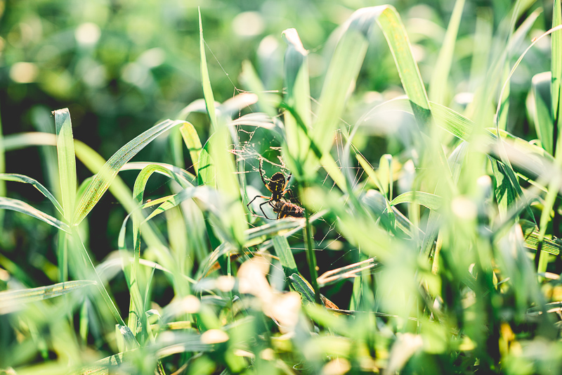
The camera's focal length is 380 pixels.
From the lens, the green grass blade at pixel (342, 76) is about 19.7 cm away.
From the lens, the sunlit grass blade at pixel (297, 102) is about 21.2 cm away.
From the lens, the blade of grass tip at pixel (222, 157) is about 20.3 cm away.
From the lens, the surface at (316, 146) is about 20.9 cm away.
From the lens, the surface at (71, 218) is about 22.0 cm away.
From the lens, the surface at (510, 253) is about 18.6 cm away.
